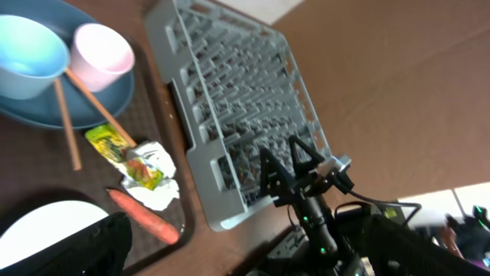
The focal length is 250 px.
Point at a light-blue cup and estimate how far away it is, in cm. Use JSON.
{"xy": [34, 53], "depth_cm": 31.2}
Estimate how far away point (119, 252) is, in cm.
8.7
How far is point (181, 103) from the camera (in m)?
0.494
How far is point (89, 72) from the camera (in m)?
0.334
